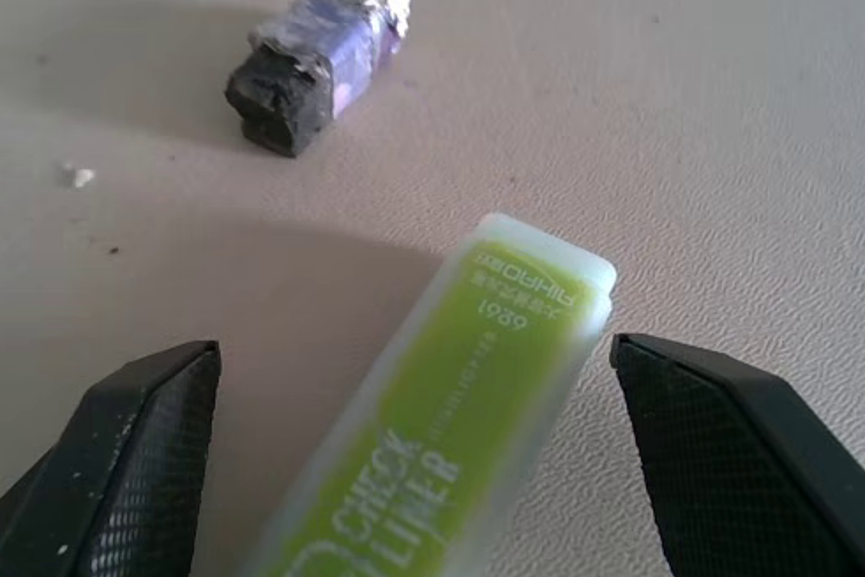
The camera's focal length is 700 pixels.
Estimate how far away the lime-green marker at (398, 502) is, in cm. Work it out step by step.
Actual size ~ 2.4 cm
Opposite edges: (311, 458), (491, 551)
Apparent size = sqrt((491 - 311)**2 + (551 - 458)**2) = 203 px
Depth = focal length * actual size / apparent size = 700 * 2.4 / 203 = 8.3 cm
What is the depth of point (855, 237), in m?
0.127
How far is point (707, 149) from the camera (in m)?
0.138
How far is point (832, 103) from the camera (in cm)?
14.7
